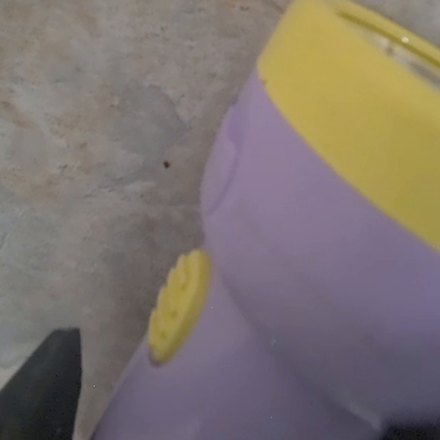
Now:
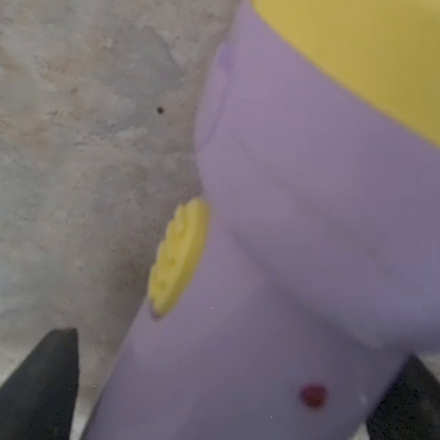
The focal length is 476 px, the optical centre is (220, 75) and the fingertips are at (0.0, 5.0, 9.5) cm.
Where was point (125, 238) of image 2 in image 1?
[133, 286]
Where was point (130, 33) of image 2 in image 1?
[137, 92]
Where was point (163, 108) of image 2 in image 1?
[169, 162]
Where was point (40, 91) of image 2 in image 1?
[50, 146]
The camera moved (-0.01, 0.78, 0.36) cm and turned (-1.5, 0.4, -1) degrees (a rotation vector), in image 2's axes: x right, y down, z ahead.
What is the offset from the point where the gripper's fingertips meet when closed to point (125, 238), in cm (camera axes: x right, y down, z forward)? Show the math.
Same point in image 1: (133, 286)
Lens distortion: small, but non-square pixels can throw off triangulation
Depth by eye ≈ 10.1 cm
Right of the camera ≈ -2.0 cm
Down from the camera ≈ 3.2 cm
Offset = (right, down, depth) - fingertips = (-2.0, 3.2, 10.1) - (0.0, 5.0, 9.5) = (-2.0, -1.8, 0.6) cm
If I closed now, would that point be between the fingertips? maybe
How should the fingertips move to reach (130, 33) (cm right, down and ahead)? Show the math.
Same point in image 1: (137, 92)
Lens distortion: small, but non-square pixels can throw off triangulation
Depth by eye ≈ 9.1 cm
Right of the camera = (x - centre x) × depth / focal length = (130 - 220) × 9.1 / 476 = -1.7 cm
Down from the camera = (y - centre y) × depth / focal length = (33 - 75) × 9.1 / 476 = -0.8 cm
Offset = (right, down, depth) - fingertips = (-1.7, -0.8, 9.1) - (0.0, 5.0, 9.5) = (-1.7, -5.8, -0.4) cm
If I closed now, would that point be between the fingertips? no
